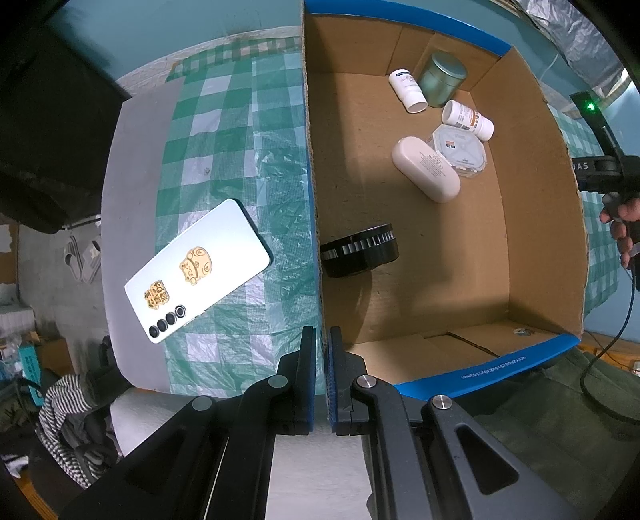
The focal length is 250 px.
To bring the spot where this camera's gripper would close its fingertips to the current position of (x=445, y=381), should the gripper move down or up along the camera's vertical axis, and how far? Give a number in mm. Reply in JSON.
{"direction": "down", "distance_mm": 32}

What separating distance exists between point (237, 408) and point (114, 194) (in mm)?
298

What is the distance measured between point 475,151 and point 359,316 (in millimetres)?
211

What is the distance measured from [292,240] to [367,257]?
0.081 metres

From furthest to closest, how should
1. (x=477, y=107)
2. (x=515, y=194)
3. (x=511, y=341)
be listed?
(x=477, y=107) > (x=515, y=194) > (x=511, y=341)

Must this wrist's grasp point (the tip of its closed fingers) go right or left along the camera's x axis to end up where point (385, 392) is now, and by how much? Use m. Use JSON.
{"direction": "right", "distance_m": 0.022}

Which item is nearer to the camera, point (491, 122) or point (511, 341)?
point (511, 341)

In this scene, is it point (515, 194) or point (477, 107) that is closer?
point (515, 194)

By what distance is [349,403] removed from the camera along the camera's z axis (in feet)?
0.234

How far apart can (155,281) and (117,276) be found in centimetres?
6.7

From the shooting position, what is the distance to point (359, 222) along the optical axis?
21.8cm

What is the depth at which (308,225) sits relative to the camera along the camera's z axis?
0.720ft

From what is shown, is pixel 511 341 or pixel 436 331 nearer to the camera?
pixel 511 341

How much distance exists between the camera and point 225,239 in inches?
8.40

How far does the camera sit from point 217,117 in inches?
8.52

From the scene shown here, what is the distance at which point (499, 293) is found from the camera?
0.729ft

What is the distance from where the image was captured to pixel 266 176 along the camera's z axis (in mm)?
218

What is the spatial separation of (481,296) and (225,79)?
1.275 feet

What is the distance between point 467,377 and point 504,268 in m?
0.174

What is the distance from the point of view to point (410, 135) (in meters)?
0.220

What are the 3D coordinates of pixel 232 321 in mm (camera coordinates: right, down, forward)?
(-81, 50, 218)

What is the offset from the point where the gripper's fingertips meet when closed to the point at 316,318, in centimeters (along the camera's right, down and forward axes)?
(-0.2, 1.1, 9.0)

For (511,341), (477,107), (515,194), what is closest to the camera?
(511,341)

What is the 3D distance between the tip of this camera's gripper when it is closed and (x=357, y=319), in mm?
95

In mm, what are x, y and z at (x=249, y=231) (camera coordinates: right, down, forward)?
(-62, -33, 214)

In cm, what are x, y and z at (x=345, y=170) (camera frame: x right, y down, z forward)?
(2.5, -9.2, 21.8)

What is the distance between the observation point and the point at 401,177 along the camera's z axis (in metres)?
0.219
